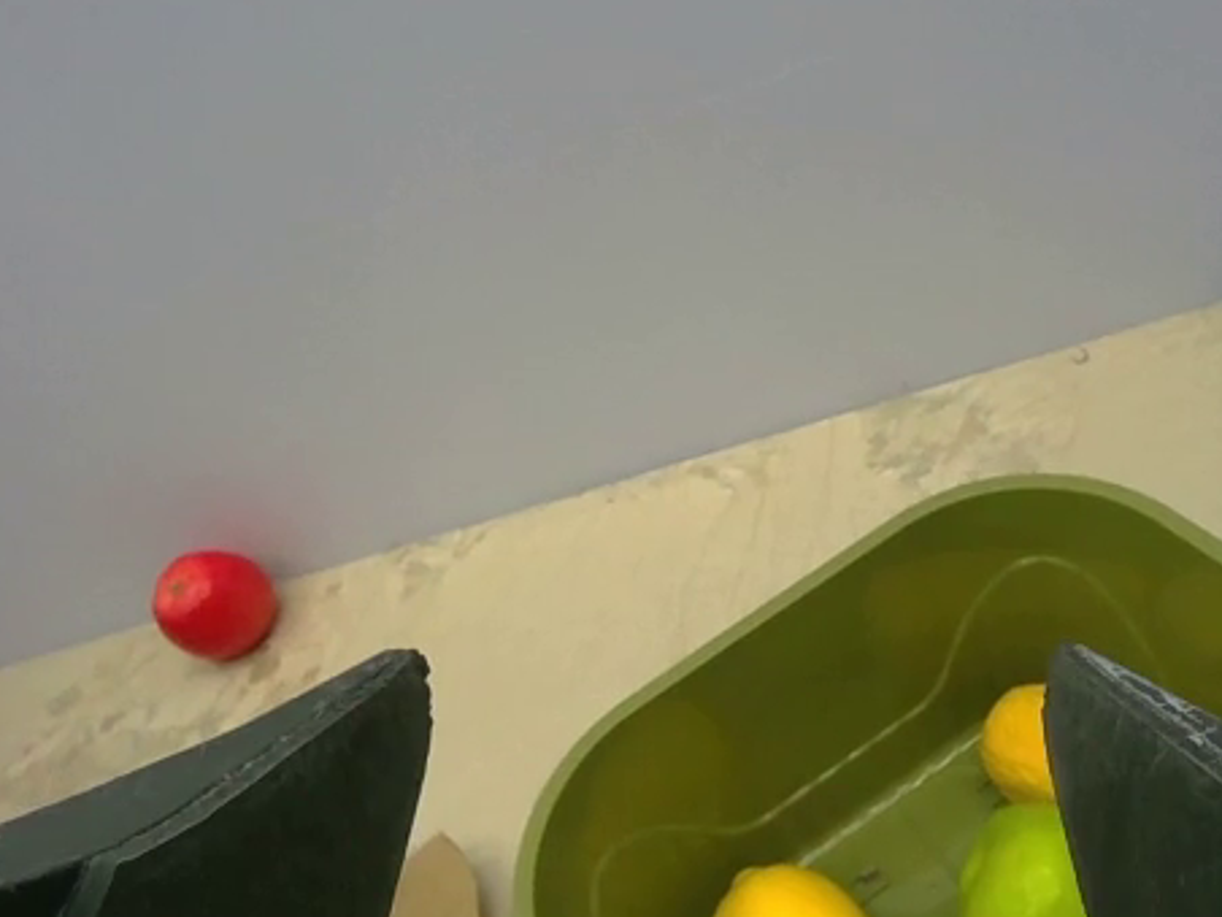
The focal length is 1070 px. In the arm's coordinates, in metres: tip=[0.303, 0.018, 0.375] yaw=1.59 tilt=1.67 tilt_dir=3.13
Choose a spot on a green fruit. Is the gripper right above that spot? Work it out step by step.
Green fruit: at (1023, 915)
Going straight down, the gripper lands: below the image
Gap right in the image ≈ 0.019 m
Gap up in the image ≈ 0.087 m
Image right, in the arm's axes = (cos(yaw), sin(yaw)) = (cos(1.59), sin(1.59)) = (-0.019, 1.000)
Image up, in the arm's axes = (-sin(yaw), cos(yaw)) = (-1.000, -0.019)
Move = gap right * image right + gap up * image up = 0.019 * (-0.019, 1.000) + 0.087 * (-1.000, -0.019) = (-0.087, 0.017) m
New position = tip + move = (0.303, 0.018) + (-0.087, 0.017) = (0.216, 0.035) m
Length of the move = sqrt((-0.087)^2 + 0.017^2) = 0.089 m
Lined up (within 0.02 m)? 0.089 >= 0.02, so no
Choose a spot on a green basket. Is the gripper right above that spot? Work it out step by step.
Green basket: at (812, 739)
Going straight down, the gripper lands: below the image
Gap right in the image ≈ -0.056 m
Gap up in the image ≈ 0.177 m
Image right, in the arm's axes = (cos(yaw), sin(yaw)) = (cos(1.59), sin(1.59)) = (-0.019, 1.000)
Image up, in the arm's axes = (-sin(yaw), cos(yaw)) = (-1.000, -0.019)
Move = gap right * image right + gap up * image up = -0.056 * (-0.019, 1.000) + 0.177 * (-1.000, -0.019) = (-0.176, -0.059) m
New position = tip + move = (0.303, 0.018) + (-0.176, -0.059) = (0.127, -0.041) m
Length of the move = sqrt((-0.176)^2 + (-0.059)^2) = 0.186 m
Lined up (within 0.02 m)? 0.186 >= 0.02, so no
